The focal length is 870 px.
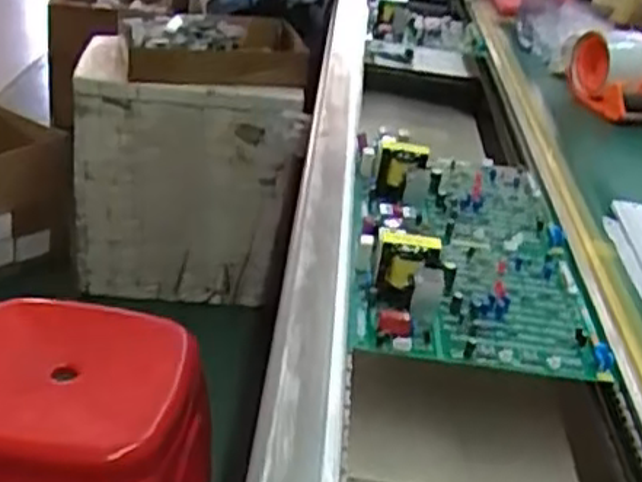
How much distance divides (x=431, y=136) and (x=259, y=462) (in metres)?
0.88

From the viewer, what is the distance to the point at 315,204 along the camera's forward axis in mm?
728

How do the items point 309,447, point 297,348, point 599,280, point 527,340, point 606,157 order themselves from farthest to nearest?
point 606,157, point 599,280, point 527,340, point 297,348, point 309,447

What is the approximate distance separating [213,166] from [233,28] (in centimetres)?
43.1

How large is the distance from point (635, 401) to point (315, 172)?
1.115 feet

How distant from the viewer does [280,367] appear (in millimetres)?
533

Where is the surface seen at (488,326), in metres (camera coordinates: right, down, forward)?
(0.118, 0.061, 0.610)

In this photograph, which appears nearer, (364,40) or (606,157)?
(606,157)

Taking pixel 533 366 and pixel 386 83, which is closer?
pixel 533 366

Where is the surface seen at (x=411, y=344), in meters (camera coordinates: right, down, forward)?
(0.061, 0.070, 0.584)

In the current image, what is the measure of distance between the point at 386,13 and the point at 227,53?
1.633ft

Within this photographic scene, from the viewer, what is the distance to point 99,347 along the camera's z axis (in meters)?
1.00

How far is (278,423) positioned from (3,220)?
1.56 meters

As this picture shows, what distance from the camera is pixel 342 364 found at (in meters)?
0.55

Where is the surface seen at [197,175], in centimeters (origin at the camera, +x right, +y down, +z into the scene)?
(-22.1, -11.7, 155.4)

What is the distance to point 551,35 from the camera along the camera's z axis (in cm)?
120.5

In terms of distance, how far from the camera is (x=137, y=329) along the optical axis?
104.3 centimetres

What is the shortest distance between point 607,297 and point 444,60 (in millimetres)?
736

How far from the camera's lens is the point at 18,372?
96.7 cm

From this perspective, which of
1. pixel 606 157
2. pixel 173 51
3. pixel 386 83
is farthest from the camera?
pixel 173 51

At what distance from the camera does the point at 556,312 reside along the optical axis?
0.64m

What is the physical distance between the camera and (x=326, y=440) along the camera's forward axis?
480 mm

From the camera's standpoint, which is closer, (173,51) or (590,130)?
(590,130)
